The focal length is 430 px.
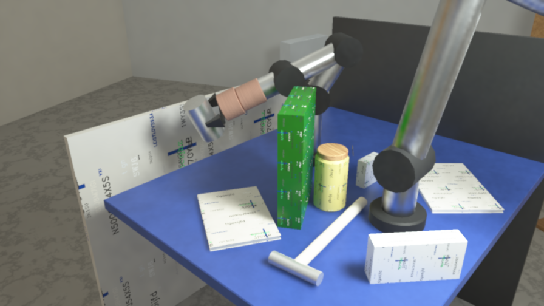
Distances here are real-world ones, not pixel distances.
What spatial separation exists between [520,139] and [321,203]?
69.5 cm

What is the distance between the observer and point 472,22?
73.6cm

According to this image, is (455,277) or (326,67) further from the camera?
(326,67)

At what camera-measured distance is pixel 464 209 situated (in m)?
1.018

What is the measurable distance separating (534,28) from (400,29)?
1.269m

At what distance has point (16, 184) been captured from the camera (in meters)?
2.411

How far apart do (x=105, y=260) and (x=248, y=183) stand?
0.518 metres

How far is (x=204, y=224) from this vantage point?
967mm

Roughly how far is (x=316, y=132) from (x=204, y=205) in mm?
389

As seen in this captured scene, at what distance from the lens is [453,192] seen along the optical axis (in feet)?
3.577

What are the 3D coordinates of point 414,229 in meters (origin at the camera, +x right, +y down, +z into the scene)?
(0.309, 0.165, 0.930)

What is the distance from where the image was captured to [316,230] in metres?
0.962

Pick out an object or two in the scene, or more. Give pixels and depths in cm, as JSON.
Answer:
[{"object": "book", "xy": [456, 191], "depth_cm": 109.6}, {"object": "hammer", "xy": [316, 248], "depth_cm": 86.7}, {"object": "box", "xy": [414, 256], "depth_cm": 78.5}]

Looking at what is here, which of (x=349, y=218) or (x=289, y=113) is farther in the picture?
(x=349, y=218)

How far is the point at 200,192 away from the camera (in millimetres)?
1115

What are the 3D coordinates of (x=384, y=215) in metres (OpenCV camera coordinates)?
(0.248, 0.139, 0.950)

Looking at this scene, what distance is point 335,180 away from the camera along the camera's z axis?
986 millimetres

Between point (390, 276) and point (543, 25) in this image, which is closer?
point (390, 276)
